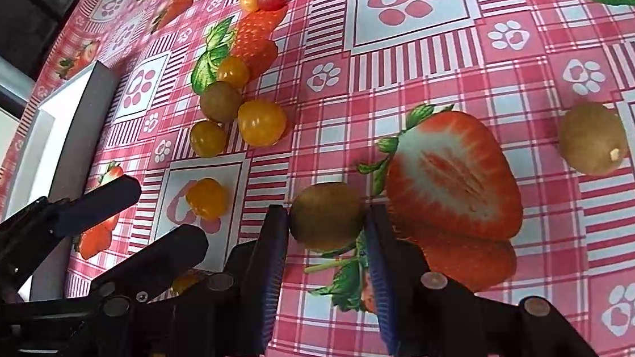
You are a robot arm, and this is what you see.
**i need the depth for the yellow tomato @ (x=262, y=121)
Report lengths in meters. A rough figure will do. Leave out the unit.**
0.16

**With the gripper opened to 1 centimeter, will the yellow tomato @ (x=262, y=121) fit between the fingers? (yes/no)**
no

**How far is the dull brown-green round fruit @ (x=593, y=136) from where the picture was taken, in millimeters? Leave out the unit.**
88

